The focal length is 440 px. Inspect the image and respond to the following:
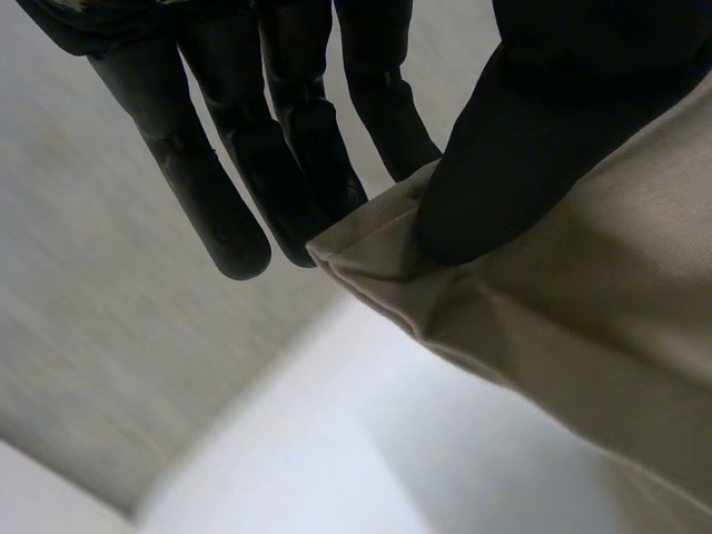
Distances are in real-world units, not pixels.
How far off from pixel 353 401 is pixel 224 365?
0.246 meters

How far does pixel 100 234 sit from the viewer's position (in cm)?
55.3

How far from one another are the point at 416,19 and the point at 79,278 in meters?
0.584

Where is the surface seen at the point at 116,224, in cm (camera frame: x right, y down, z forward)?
(-30.8, -6.0, 55.6)

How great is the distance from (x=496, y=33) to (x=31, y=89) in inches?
25.17

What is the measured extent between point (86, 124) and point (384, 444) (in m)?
0.509

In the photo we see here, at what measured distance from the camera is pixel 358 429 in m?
0.430

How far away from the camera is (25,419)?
56.0cm

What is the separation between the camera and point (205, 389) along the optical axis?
62.3 centimetres

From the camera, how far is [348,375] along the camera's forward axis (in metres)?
0.502

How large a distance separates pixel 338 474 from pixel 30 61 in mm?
575

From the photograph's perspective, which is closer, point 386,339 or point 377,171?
point 386,339

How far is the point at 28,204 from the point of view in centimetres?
52.4

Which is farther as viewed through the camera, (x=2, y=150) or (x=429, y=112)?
(x=429, y=112)

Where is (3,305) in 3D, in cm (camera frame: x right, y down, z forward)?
(-43.5, 4.3, 53.3)

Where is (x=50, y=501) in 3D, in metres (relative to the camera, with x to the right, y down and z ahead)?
(-0.376, 0.283, 0.531)

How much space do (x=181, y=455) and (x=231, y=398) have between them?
0.107 metres

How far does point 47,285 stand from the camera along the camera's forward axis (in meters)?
0.544

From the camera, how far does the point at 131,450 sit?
0.606 m

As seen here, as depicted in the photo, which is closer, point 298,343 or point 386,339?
point 386,339

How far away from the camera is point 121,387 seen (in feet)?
1.932
